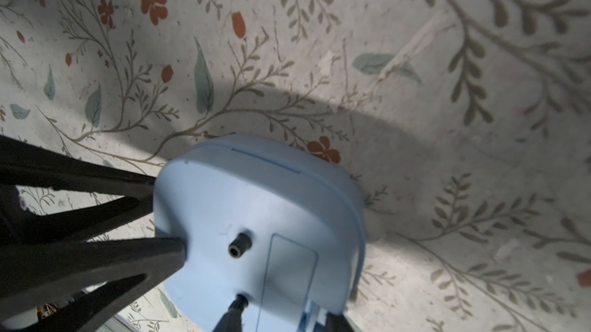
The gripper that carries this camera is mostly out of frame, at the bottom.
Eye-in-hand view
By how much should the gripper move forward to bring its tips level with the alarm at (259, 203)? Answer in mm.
around 10 mm
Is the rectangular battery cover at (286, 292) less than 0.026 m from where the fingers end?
yes
